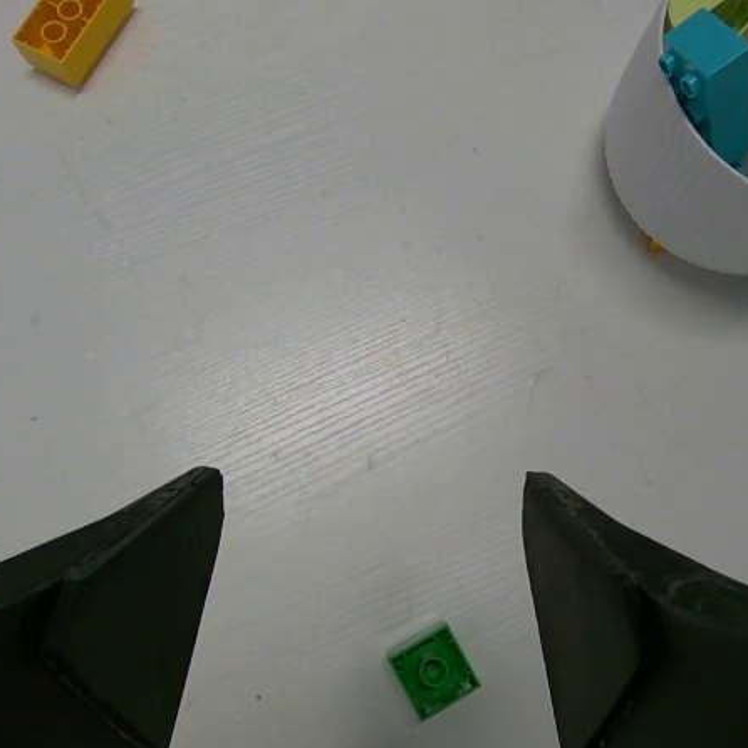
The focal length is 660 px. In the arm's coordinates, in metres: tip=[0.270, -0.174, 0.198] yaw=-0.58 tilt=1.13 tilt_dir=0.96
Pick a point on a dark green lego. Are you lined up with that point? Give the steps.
Dark green lego: pixel (433, 671)
Going straight down, the gripper lands at: (356, 530)
Offset right in the image ~ 0.036 m
Offset up in the image ~ -0.065 m
Image right, in the arm's axes = (cos(yaw), sin(yaw)) = (cos(-0.58), sin(-0.58)) = (0.836, -0.548)
Image up, in the arm's axes = (-sin(yaw), cos(yaw)) = (0.548, 0.836)
Move = offset right * image right + offset up * image up = 0.036 * (0.836, -0.548) + (-0.065) * (0.548, 0.836) = (-0.006, -0.074) m
New position = tip + move = (0.270, -0.174) + (-0.006, -0.074) = (0.264, -0.248) m
Distance to move = sqrt((-0.006)**2 + (-0.074)**2) = 0.074 m
Lined up (within 0.02 m)? 0.074 >= 0.02, so no
